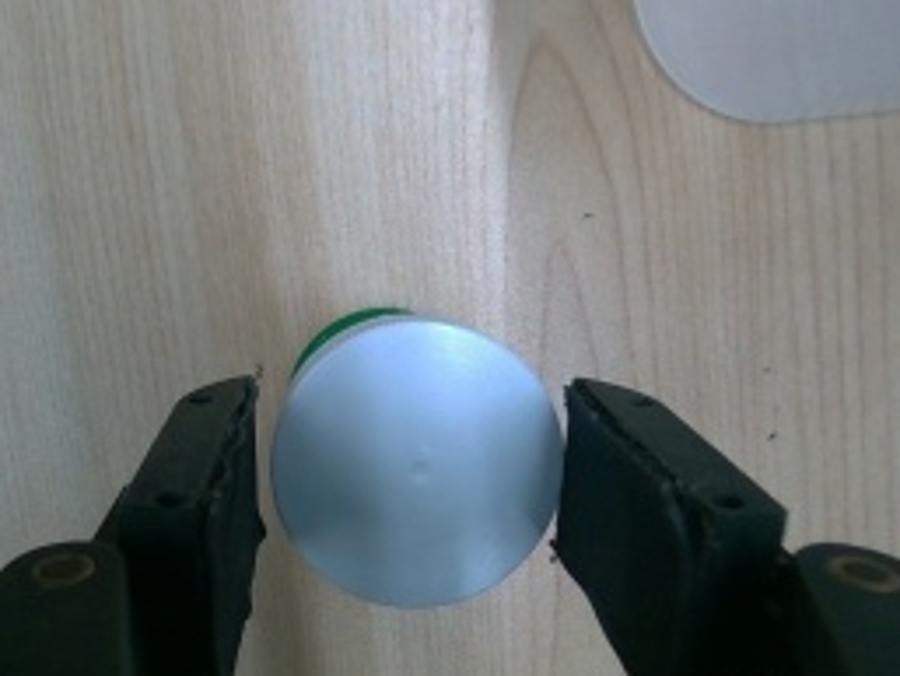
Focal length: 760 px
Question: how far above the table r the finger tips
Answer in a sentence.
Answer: I'd estimate 45mm.

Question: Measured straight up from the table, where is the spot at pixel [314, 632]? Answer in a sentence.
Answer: It's 0mm up.

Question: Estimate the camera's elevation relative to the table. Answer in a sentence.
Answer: It's 155mm up.

